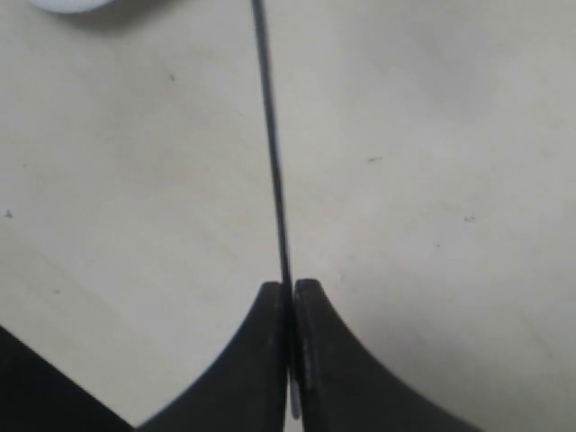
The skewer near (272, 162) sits 16.2 cm from the camera.
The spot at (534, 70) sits 14.3 cm from the camera.
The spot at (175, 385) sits 19.5 cm from the camera.
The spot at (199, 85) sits 15.8 cm from the camera.
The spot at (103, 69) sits 16.0 cm from the camera.
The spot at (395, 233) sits 16.4 cm from the camera.
